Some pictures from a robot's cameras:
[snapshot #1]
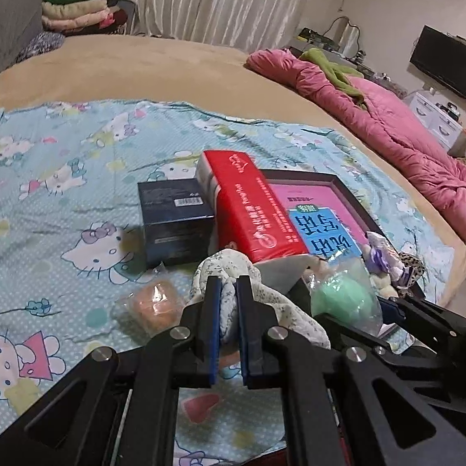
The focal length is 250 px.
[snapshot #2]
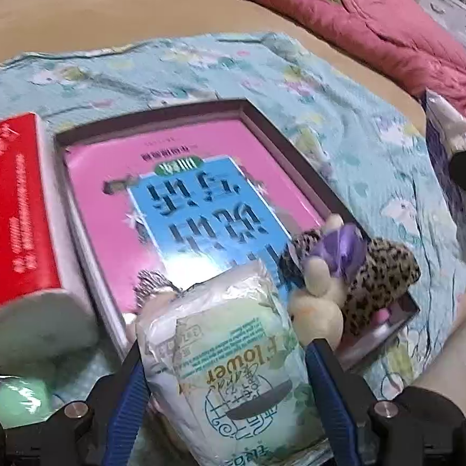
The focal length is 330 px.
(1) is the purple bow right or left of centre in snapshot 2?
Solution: Right.
